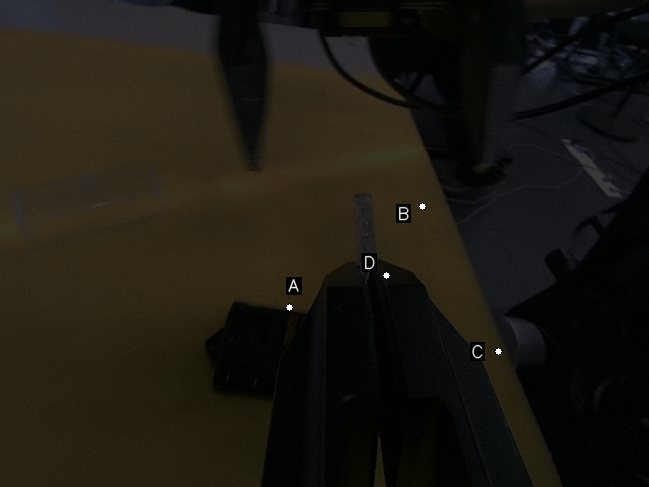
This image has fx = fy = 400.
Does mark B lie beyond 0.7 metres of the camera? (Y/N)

N

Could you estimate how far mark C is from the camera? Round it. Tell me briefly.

It's roughly 0.27 metres from the lens.

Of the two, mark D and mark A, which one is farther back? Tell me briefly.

The more distant is mark A.

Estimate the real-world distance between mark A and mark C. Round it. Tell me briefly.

My estimate is 0.15 metres.

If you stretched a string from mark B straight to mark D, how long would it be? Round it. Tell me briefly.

Roughly 0.27 metres.

